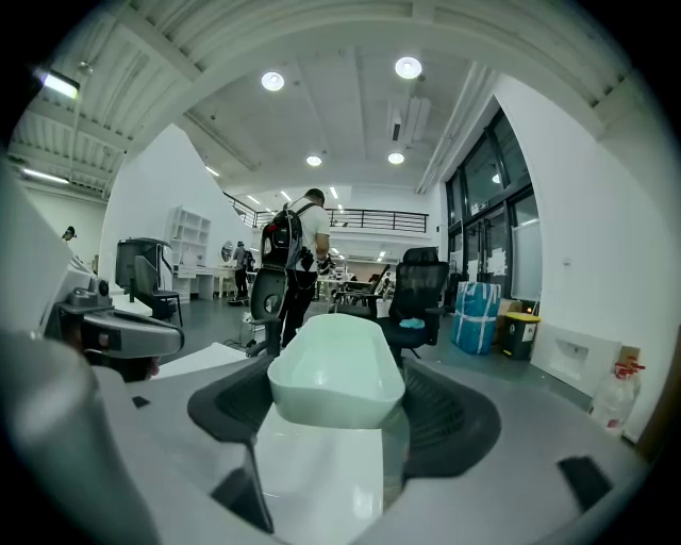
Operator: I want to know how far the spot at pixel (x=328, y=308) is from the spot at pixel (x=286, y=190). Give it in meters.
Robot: roughly 6.30 m
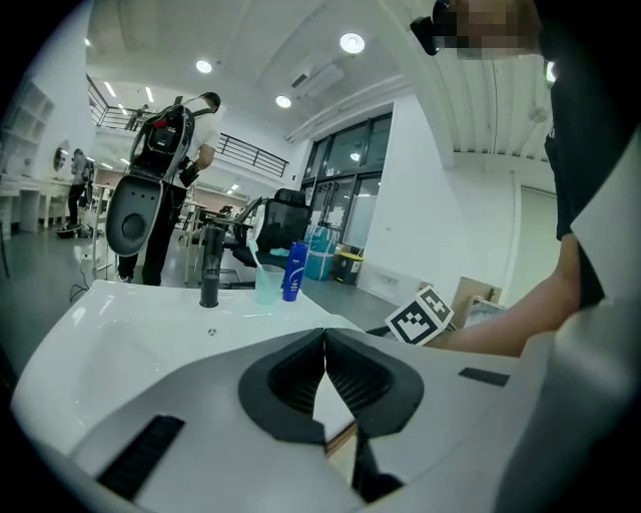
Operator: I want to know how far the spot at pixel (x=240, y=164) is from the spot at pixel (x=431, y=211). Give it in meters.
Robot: roughly 5.39 m
